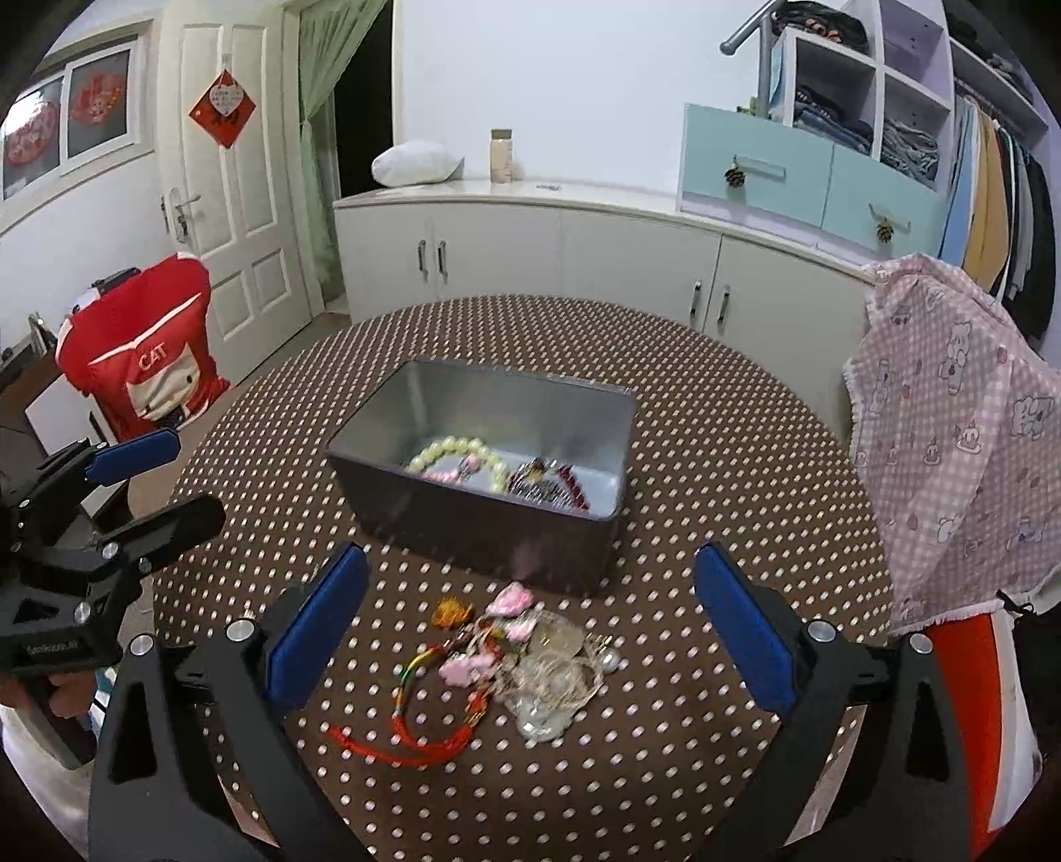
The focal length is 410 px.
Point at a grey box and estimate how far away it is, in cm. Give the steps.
Pixel: (580, 423)
Edges: (456, 564), (499, 367)
Size in the image = √((499 − 456)² + (564 − 367)²) = 202 px
Real size ≈ 11.3 cm
Depth = focal length × real size / size in the image = 410 × 11.3 / 202 = 22.9 cm
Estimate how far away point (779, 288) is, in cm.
76.7
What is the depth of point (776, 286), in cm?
76.8
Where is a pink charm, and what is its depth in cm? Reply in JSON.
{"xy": [514, 600], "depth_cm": 18.4}
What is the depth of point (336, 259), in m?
2.093
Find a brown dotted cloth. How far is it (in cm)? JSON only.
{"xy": [731, 459], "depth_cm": 27.4}
